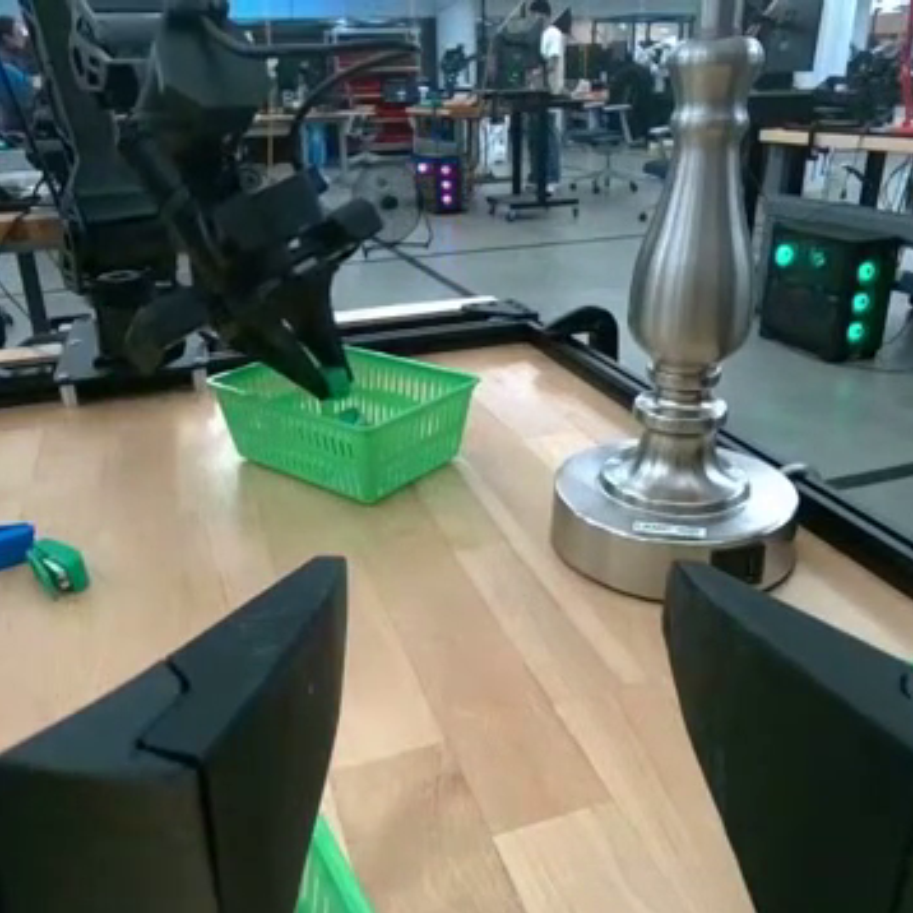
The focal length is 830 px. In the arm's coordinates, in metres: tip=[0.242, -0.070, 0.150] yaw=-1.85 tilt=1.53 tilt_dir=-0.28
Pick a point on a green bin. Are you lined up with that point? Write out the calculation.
Green bin: pixel (365, 442)
Going straight down, the gripper lands: below the image
Error right in the image ≈ -0.059 m
Error up in the image ≈ 0.349 m
Image right, in the arm's axes = (cos(yaw), sin(yaw)) = (cos(-1.85), sin(-1.85)) = (-0.276, -0.961)
Image up, in the arm's axes = (-sin(yaw), cos(yaw)) = (0.961, -0.276)
Move = error right × image right + error up × image up = -0.059 × (-0.276, -0.961) + 0.349 × (0.961, -0.276) = (0.352, -0.040) m
Goal = tip + move = (0.242, -0.070) + (0.352, -0.040) = (0.594, -0.110) m
Distance to move = √(0.352² + (-0.040)²) = 0.354 m
Lined up (within 0.02 m)? 0.354 ≥ 0.02, so no
